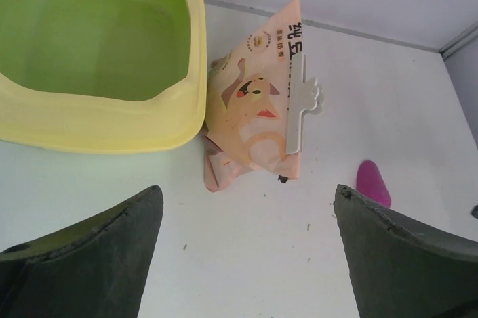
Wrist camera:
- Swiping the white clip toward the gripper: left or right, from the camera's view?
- left
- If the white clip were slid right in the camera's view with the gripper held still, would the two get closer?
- no
